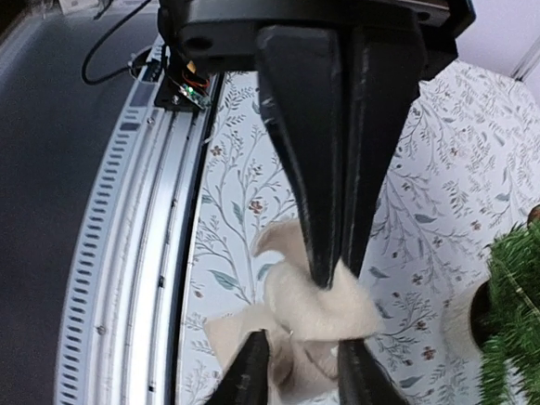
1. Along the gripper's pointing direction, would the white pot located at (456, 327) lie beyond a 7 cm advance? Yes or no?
Yes.
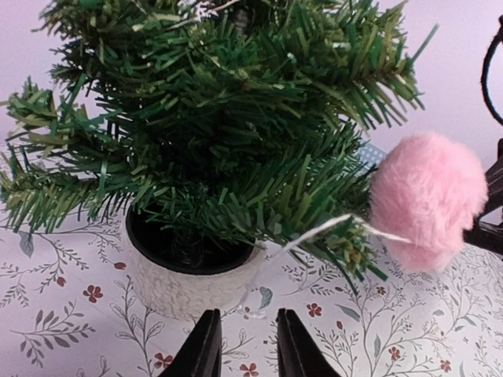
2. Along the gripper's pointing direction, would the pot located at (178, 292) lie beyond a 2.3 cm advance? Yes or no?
Yes.
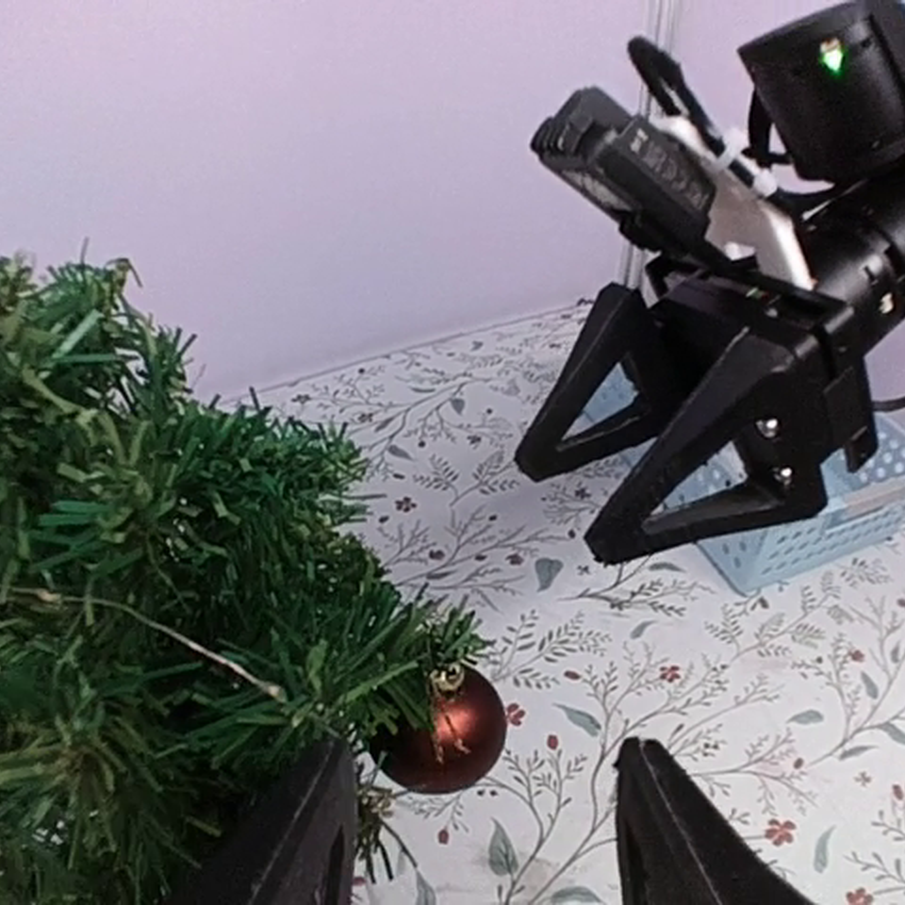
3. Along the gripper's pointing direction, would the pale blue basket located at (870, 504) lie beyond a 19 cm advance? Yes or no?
Yes.
